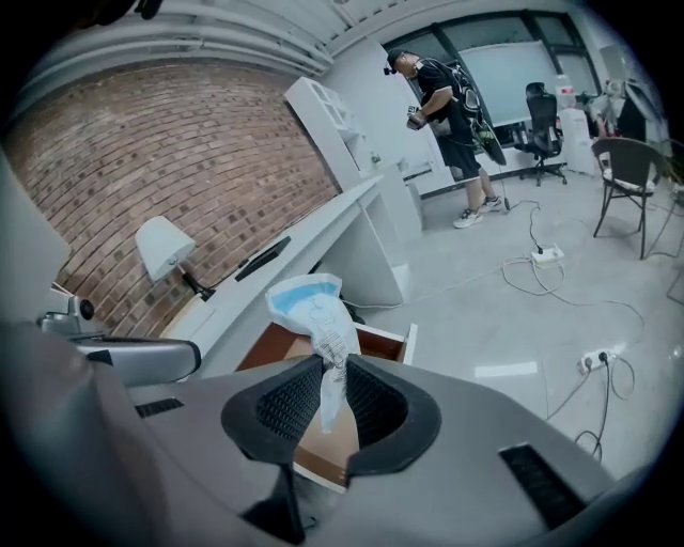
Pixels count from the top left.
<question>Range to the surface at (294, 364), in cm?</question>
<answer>9.1</answer>
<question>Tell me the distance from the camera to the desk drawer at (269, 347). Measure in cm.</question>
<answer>36.7</answer>
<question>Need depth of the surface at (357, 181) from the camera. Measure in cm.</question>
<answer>138.6</answer>
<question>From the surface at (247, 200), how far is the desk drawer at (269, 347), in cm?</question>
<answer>84.0</answer>
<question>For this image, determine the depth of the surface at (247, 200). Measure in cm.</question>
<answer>81.6</answer>
